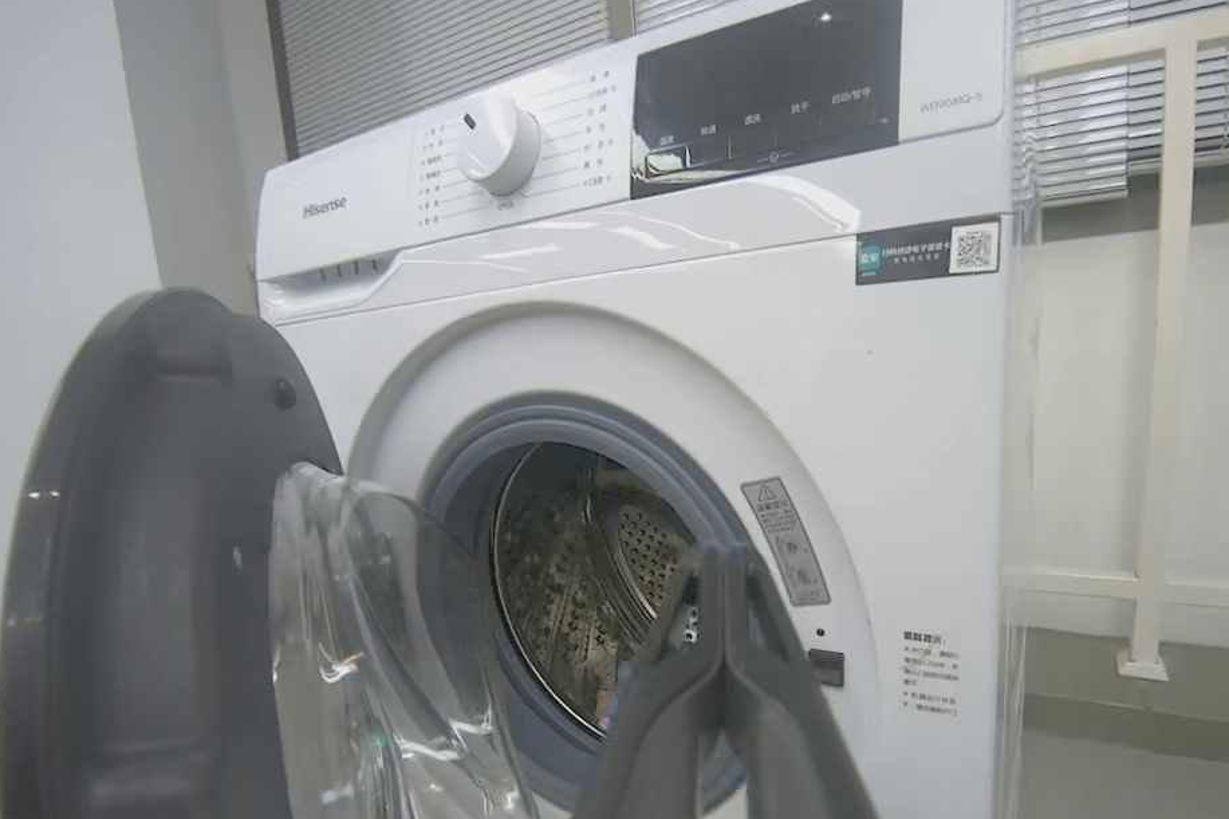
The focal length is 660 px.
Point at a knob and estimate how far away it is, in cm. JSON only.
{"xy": [500, 146], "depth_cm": 41.4}
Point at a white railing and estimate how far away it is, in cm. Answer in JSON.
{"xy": [1173, 375], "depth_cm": 101.6}
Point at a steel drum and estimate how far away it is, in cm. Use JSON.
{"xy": [582, 578], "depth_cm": 87.7}
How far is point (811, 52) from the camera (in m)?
0.330
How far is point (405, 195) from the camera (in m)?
0.473
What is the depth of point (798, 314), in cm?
34.5
